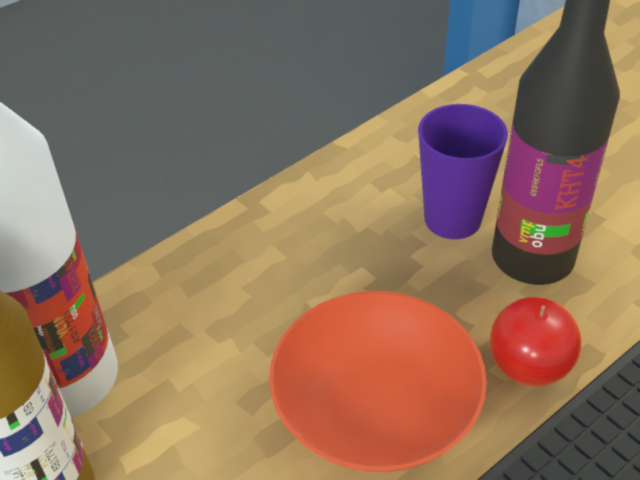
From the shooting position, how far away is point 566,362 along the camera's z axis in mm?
676

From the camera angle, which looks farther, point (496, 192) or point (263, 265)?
point (496, 192)

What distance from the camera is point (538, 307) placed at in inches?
27.03

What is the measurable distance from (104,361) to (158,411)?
0.192 feet

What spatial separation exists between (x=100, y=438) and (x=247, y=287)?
0.609 ft

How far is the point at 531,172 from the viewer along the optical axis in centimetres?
70.3

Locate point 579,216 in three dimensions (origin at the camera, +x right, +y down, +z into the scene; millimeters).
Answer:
(215, -19, 734)

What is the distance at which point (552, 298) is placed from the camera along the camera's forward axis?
77.6 centimetres

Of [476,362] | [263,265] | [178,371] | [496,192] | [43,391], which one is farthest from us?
[496,192]

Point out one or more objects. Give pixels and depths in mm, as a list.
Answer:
- bowl (377, 381): 716 mm

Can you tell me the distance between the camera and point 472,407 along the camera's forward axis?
0.66 meters

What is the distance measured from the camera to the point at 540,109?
0.66 meters

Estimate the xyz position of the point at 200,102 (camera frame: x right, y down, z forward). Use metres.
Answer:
(-0.321, -0.370, 2.385)

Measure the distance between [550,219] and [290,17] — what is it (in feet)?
6.75

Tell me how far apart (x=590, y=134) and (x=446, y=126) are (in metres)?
0.17

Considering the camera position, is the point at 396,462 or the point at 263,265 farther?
the point at 263,265

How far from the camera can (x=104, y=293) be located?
794 mm

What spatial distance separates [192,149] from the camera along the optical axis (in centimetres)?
225.0
